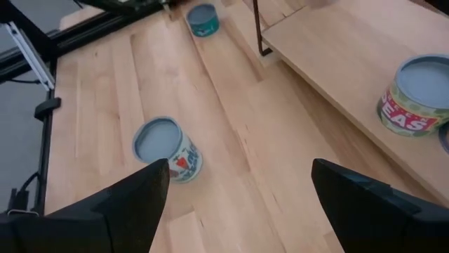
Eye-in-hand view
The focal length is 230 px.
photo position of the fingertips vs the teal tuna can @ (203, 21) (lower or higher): lower
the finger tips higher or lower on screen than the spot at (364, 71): lower
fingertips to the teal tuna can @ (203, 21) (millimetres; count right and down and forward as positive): -51, -96, +405
